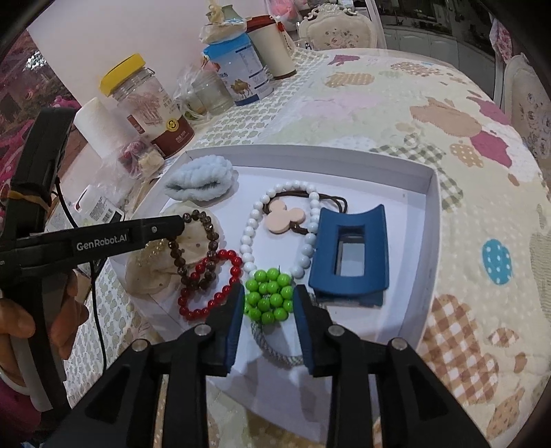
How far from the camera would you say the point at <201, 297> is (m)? Roughly 0.182m.
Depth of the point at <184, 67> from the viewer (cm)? Roughly 48.5cm from the viewpoint.
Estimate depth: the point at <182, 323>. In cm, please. Approximately 17.6cm.
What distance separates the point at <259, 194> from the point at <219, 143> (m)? About 0.190m.
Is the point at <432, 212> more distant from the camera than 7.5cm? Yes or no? yes
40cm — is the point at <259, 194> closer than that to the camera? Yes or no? yes
